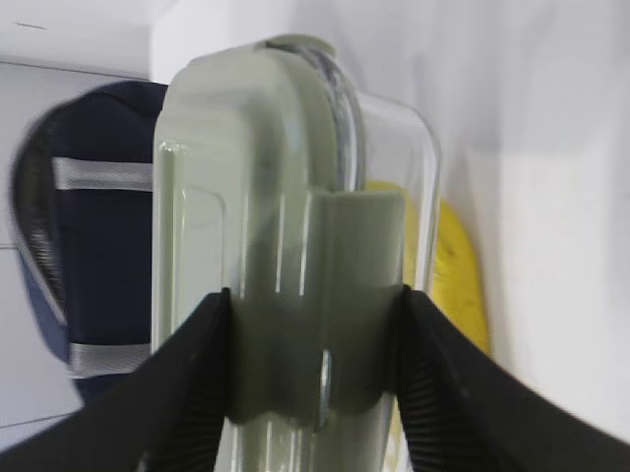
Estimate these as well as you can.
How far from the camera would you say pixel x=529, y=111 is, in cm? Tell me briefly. Maybe 25.7 cm.
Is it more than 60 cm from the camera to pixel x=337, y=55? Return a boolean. False
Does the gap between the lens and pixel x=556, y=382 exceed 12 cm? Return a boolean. True
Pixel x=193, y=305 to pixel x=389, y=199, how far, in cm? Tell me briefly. 6.8 cm
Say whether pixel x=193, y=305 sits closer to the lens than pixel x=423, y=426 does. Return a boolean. False
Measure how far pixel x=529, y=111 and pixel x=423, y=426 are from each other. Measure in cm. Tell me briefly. 21.2 cm or so.
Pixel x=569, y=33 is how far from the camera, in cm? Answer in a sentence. I'd say 23.7 cm.
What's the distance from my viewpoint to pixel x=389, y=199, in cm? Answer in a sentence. Pixel x=389, y=199 sits about 10.2 cm away.
